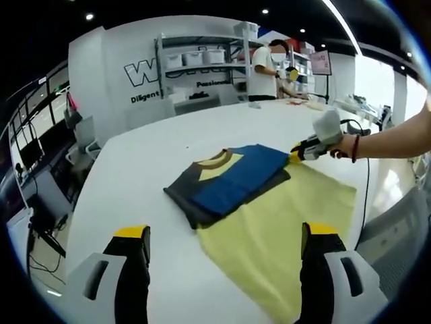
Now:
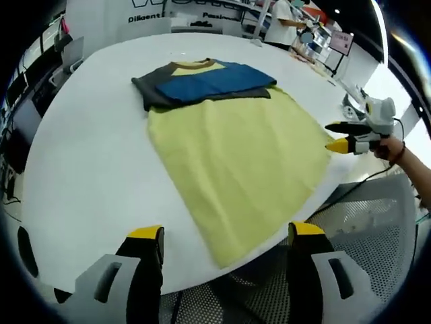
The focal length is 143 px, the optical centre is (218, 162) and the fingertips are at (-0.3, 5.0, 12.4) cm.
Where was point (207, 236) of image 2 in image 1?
[270, 312]
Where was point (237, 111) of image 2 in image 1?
[268, 206]
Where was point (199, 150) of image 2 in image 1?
[249, 256]
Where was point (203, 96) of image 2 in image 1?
[237, 201]
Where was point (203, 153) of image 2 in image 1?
[253, 257]
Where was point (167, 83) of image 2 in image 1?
[201, 193]
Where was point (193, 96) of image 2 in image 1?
[229, 205]
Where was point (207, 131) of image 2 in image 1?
[251, 236]
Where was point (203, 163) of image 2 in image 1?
[255, 265]
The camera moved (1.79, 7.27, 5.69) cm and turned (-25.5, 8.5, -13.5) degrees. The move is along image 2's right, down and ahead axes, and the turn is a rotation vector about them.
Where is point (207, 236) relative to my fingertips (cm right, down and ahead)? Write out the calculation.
Match in image 1: (270, 312)
Lens distortion: too large to triangulate
Depth by eye ≈ 13.5 cm
Right of the camera ≈ -1.2 cm
Down from the camera ≈ 7.7 cm
From the fingertips = (right, down, depth) − fingertips = (-1.2, 7.7, 13.5) − (-0.3, 5.0, 12.4) = (-0.9, 2.7, 1.1) cm
Would the fingertips close on that exact spot? no
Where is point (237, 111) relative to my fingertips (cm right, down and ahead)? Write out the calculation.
Match in image 1: (268, 206)
Lens distortion: too large to triangulate
Depth by eye ≈ 24.5 cm
Right of the camera ≈ 3.4 cm
Down from the camera ≈ -9.0 cm
From the fingertips = (right, down, depth) − fingertips = (3.4, -9.0, 24.5) − (-0.3, 5.0, 12.4) = (3.7, -14.0, 12.1) cm
Would the fingertips close on that exact spot? no
